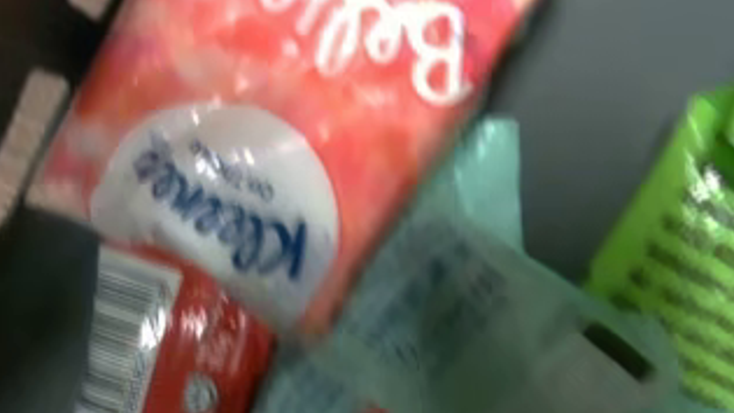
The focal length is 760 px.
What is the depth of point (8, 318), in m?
0.131
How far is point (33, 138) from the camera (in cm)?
10.9
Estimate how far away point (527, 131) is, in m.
0.133
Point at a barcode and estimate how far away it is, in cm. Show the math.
Position in the image: (138, 283)
Opposite edges: (88, 339), (153, 357)
Apparent span = sqrt((153 - 88)^2 + (357 - 339)^2) = 67 px
Actual span ≈ 1.2 cm
Depth = focal length * actual span / apparent span = 760 * 1.2 / 67 = 13.6 cm
